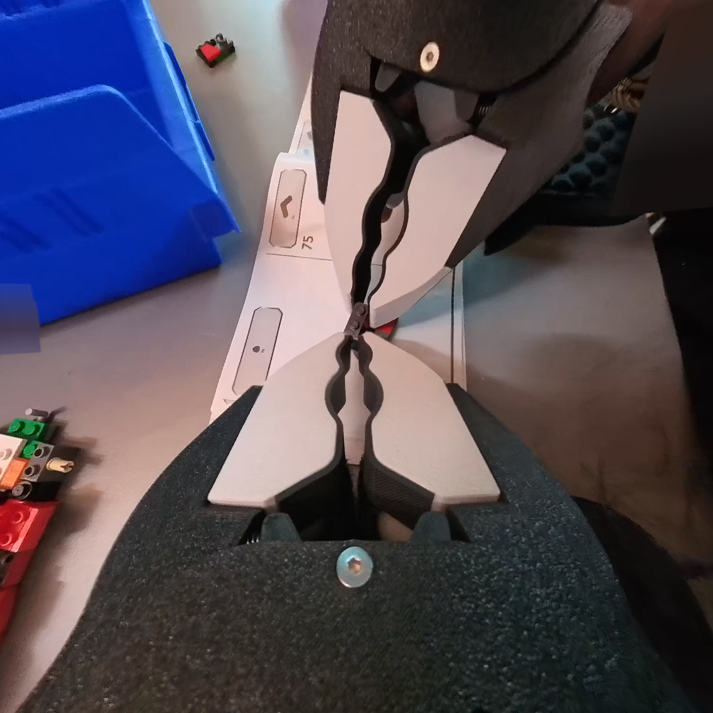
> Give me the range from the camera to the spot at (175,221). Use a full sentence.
The camera depth at the spot at (175,221) is 5.8 in.
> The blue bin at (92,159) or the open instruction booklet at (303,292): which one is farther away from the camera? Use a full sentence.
In this photo, of the blue bin at (92,159) and the open instruction booklet at (303,292), the more distant one is the open instruction booklet.
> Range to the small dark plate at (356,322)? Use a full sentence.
As far as I can tell, the small dark plate at (356,322) is 6.1 in from the camera.
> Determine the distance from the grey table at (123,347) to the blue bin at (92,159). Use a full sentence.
Measured point to point, the grey table at (123,347) and the blue bin at (92,159) are 3.9 in apart.
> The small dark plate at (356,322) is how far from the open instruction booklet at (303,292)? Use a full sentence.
The distance of the open instruction booklet at (303,292) from the small dark plate at (356,322) is about 1.9 in.
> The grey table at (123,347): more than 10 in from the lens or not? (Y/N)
N
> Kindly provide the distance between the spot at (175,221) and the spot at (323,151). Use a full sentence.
The distance of the spot at (175,221) from the spot at (323,151) is about 3.2 in.
